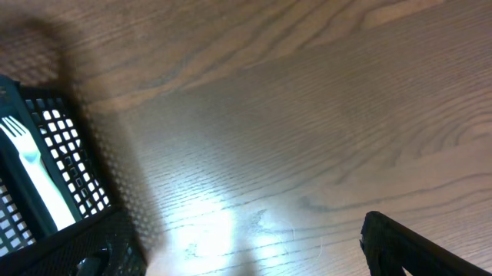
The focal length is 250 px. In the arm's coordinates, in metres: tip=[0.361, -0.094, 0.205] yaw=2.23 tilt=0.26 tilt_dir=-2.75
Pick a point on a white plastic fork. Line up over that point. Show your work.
White plastic fork: pixel (18, 133)
Going straight down, the gripper lands at: (232, 134)
Error right in the picture ≈ -0.241 m
Error up in the picture ≈ 0.006 m
Picture right, in the arm's axes = (cos(yaw), sin(yaw)) = (cos(2.23), sin(2.23)) = (-0.612, 0.790)
Picture up, in the arm's axes = (-sin(yaw), cos(yaw)) = (-0.790, -0.612)
Move = error right * picture right + error up * picture up = -0.241 * (-0.612, 0.790) + 0.006 * (-0.790, -0.612) = (0.143, -0.194) m
New position = tip + move = (0.361, -0.094) + (0.143, -0.194) = (0.504, -0.288) m
Distance to move = sqrt(0.143^2 + (-0.194)^2) = 0.241 m
Already lined up (within 0.02 m)? 0.241 >= 0.02, so no
